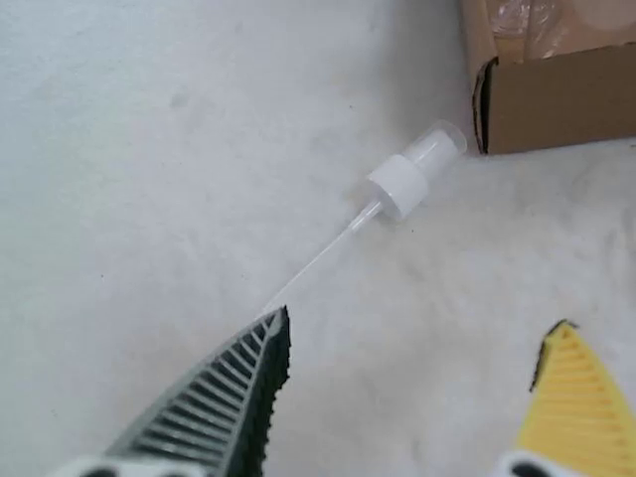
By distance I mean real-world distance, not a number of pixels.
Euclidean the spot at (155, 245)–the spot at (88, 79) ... 147mm
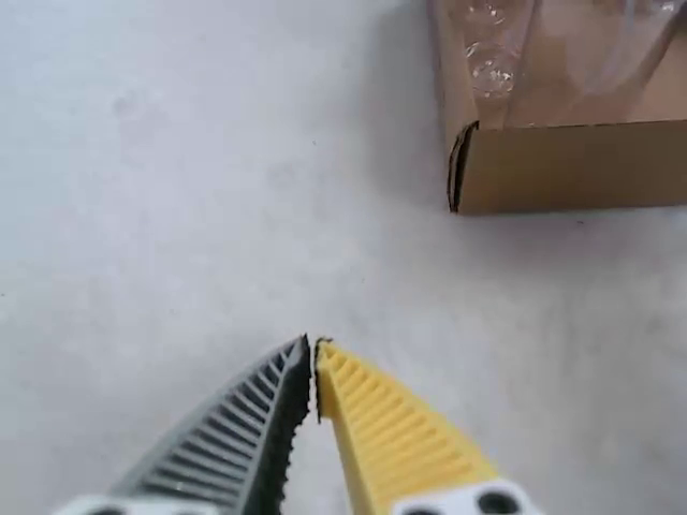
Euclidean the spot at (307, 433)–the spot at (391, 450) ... 84mm
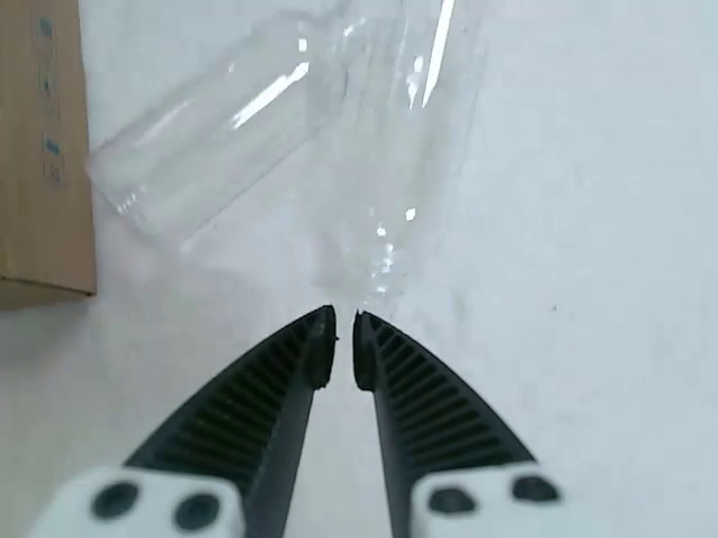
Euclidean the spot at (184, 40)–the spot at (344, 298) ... 129mm
